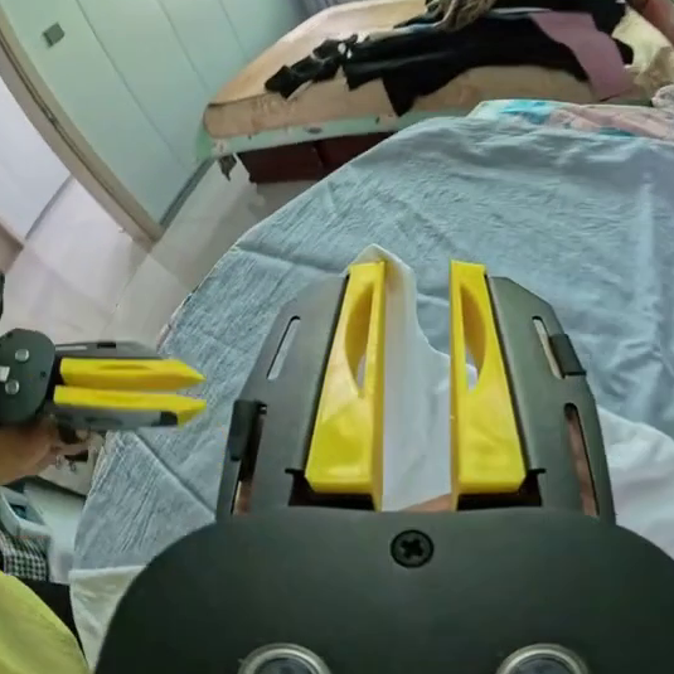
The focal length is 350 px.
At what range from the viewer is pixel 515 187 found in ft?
1.032

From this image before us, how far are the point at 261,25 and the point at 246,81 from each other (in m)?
1.374

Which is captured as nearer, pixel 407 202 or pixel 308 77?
pixel 407 202

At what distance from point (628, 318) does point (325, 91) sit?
1.359m

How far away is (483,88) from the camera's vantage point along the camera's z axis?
89.1 centimetres

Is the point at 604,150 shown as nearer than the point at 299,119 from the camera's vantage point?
Yes

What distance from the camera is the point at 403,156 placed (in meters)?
0.390

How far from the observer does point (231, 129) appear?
1461 millimetres

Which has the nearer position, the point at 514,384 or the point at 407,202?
the point at 514,384

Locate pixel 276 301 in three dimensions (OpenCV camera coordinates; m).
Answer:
(-0.064, -0.036, 0.368)

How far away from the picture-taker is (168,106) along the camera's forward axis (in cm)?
182.0

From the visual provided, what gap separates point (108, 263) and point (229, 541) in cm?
269.2

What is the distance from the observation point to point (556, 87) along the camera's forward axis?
2.507 ft

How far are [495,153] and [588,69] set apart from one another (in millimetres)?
869

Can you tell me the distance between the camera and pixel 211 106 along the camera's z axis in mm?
1429

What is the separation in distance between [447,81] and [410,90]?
0.142m

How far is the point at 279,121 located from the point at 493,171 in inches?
51.94

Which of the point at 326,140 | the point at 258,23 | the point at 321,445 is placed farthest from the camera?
the point at 258,23

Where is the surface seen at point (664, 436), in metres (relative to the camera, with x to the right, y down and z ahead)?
(0.225, 0.084, 0.174)

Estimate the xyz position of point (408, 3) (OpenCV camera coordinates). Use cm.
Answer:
(31.4, -198.5, 146.6)

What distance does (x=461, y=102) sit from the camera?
3.138 ft

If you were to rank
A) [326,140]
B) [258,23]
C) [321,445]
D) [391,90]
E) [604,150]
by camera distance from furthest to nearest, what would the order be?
[258,23] > [326,140] > [391,90] > [604,150] > [321,445]

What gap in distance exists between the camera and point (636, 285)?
8.77 inches
